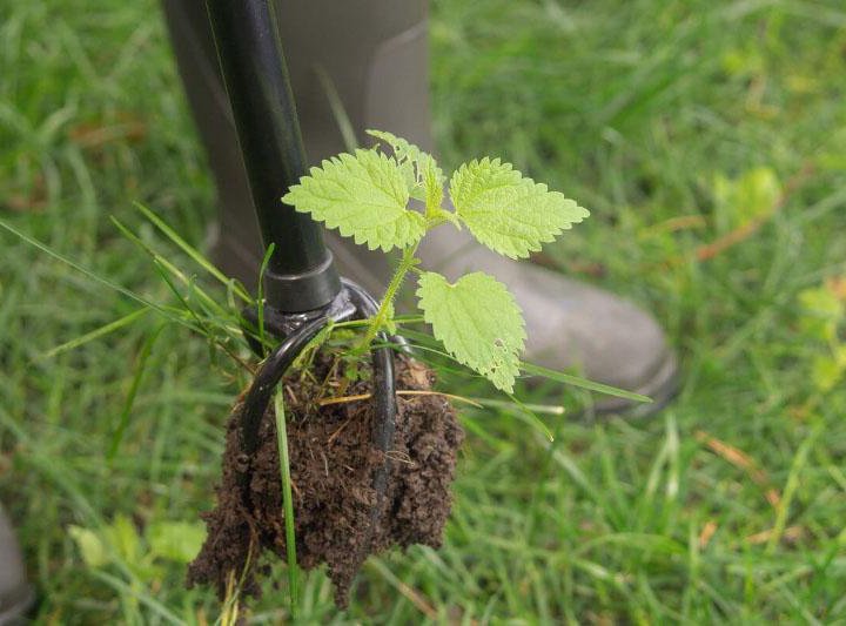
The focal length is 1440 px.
Q1. The serrated green leaf at <360, 200> — how long is it?
(1) 0.028 m
(2) 0.060 m
(3) 0.041 m
A1. 2

Q2. Depth estimate for the grass blade at <582, 382>, please.
(1) 0.722 m
(2) 1.054 m
A2. 1

Q3. Hey, how wide's the serrated green leaf at <360, 200>?
(1) 0.015 m
(2) 0.041 m
(3) 0.025 m
A3. 2

Q4. I need the width of the small green sprout at <402, 227>.
(1) 0.244 m
(2) 0.516 m
(3) 1.092 m
(4) 0.115 m
A4. 4

Q5. the hairy stem at <388, 300>, width
A5. 0.004 m

Q6. real length of the clump of soil at <334, 484>?
(1) 0.295 m
(2) 0.154 m
(3) 0.564 m
(4) 0.081 m
A6. 2

